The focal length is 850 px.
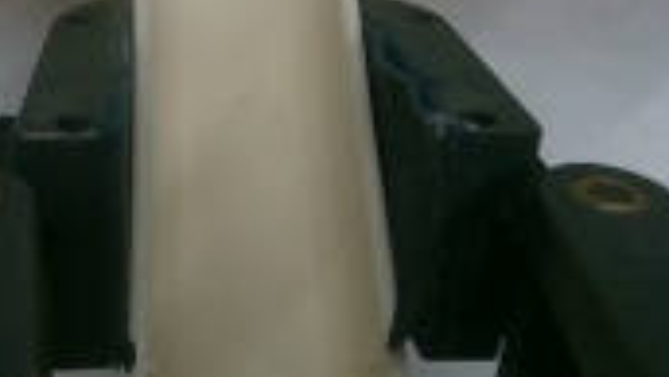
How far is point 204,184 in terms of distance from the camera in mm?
104

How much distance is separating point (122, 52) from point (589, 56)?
0.08 meters

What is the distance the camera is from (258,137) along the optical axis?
0.11m

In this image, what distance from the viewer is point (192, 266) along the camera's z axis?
0.332 feet

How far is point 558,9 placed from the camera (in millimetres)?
139

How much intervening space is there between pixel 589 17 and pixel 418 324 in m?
0.07

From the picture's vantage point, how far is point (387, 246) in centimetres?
9.1

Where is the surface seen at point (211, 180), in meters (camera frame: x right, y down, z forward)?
(-0.015, -0.001, 0.104)

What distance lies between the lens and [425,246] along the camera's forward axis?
82 millimetres

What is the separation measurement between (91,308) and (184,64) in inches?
1.56

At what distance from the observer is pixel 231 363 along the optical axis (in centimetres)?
9.9

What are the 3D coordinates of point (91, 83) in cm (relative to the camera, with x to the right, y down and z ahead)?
(-2.4, -1.0, 8.1)

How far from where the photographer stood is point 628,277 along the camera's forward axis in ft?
0.22

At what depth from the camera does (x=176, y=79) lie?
10.6 cm

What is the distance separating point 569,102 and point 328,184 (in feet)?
0.17

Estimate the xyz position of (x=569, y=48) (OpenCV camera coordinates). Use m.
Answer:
(0.036, -0.022, 0.138)
